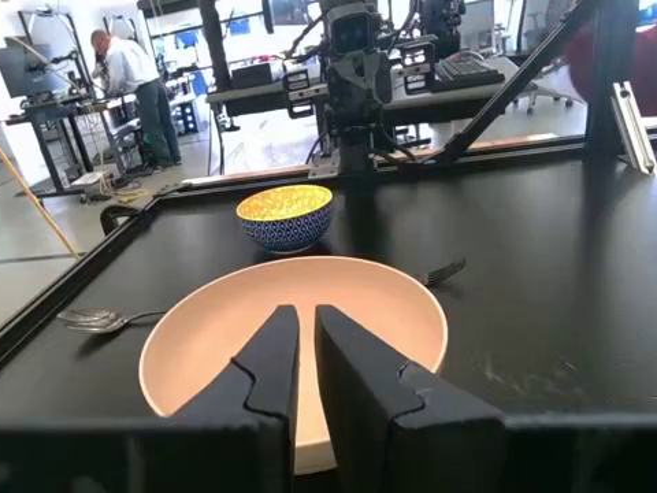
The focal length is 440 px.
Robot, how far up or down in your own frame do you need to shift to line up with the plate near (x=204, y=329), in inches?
The plate near (x=204, y=329) is 5.3 in down.

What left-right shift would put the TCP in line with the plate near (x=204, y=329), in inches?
About 2.5 in to the left.

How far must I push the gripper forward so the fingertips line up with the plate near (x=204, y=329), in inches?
9.0 in more.

